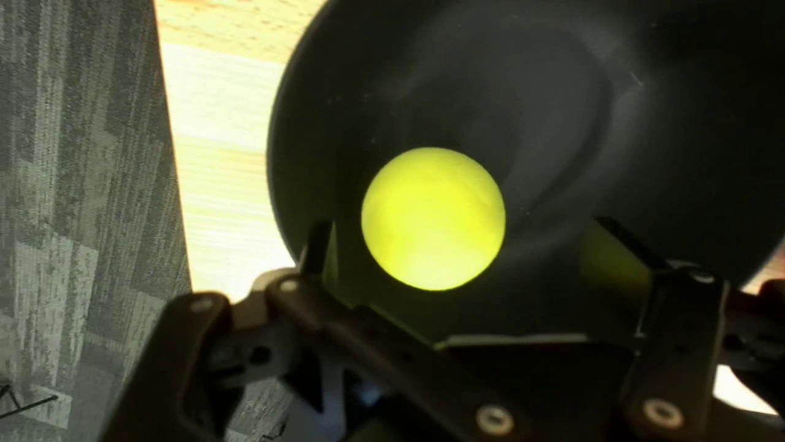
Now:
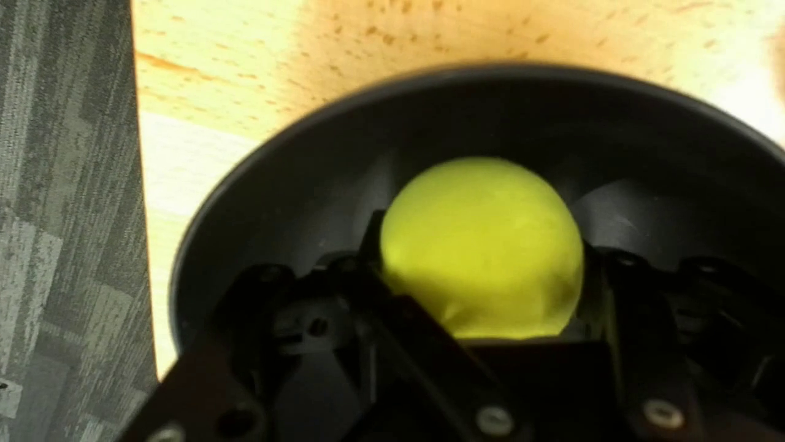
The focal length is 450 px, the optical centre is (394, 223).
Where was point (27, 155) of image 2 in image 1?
[60, 171]
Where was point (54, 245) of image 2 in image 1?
[91, 256]
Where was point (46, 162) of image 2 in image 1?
[78, 177]
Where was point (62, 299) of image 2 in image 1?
[102, 309]
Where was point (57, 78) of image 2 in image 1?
[82, 96]
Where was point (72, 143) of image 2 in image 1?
[100, 157]
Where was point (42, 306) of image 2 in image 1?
[84, 317]
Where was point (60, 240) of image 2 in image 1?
[96, 252]
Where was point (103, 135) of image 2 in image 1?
[127, 146]
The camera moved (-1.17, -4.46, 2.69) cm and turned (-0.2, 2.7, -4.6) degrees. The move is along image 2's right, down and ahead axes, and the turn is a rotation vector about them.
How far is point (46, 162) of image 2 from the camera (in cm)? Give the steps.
Match in image 1: (78, 177)
Lens distortion: small
With the camera's turn undone = (78, 177) rotated by (0.2, -2.7, 4.6) degrees = (50, 147)
Shift in y = 147 − 162 = -15 px
Pixels from centre = 147 − 223 = -76 px
Depth = (focal length × move down − pixels from centre × move ahead) ÷ shift = (450 × (-4.46) − (-76) × 2.69) ÷ (-15) = (-2007 − (-204.44)) ÷ (-15) = -1802.56 ÷ (-15) = 120.2 cm
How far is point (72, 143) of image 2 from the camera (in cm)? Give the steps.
Match in image 1: (100, 157)
Lens distortion: small
With the camera's turn undone = (100, 157) rotated by (0.2, -2.7, 4.6) degrees = (75, 128)
Shift in y = 128 − 143 = -15 px
Pixels from centre = 128 − 223 = -95 px
Depth = (focal length × move down − pixels from centre × move ahead) ÷ shift = (450 × (-4.46) − (-95) × 2.69) ÷ (-15) = (-2007 − (-255.55)) ÷ (-15) = -1751.45 ÷ (-15) = 116.8 cm
